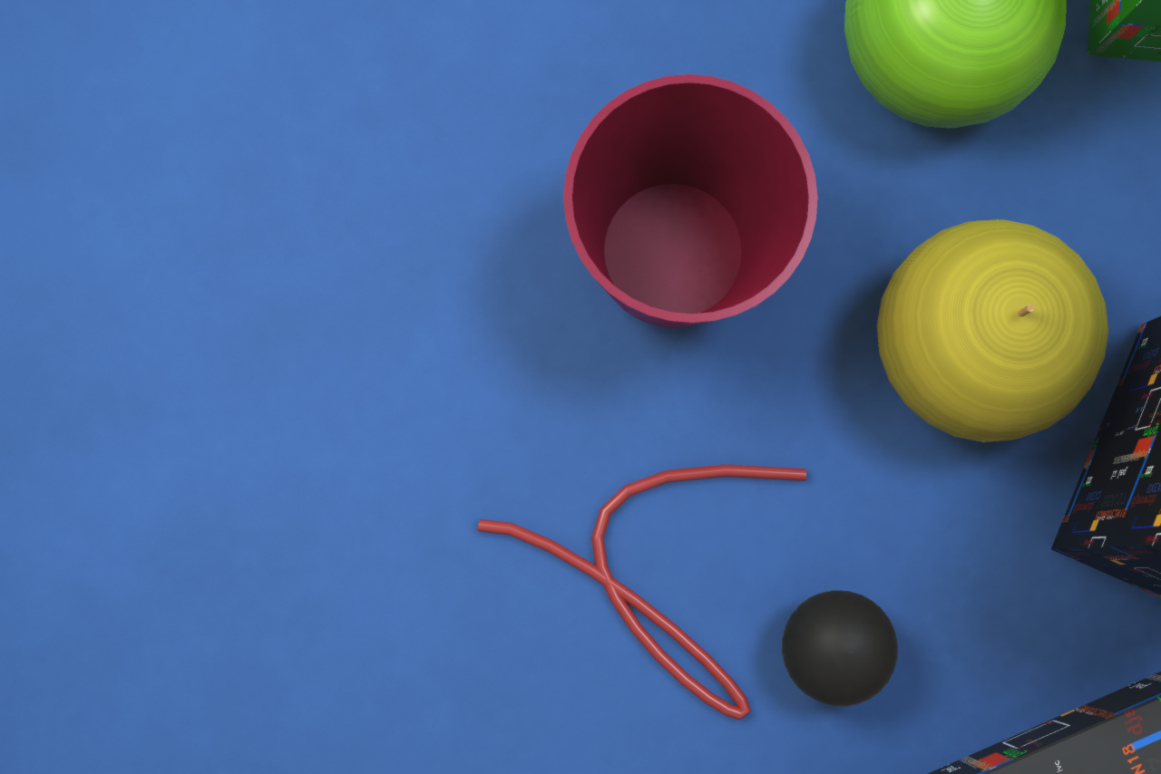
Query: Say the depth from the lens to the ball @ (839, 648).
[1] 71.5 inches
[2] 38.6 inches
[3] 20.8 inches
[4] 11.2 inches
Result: 3
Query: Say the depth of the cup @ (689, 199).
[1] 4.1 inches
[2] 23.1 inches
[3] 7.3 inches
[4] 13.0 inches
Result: 2
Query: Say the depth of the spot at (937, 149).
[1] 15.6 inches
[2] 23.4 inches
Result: 2
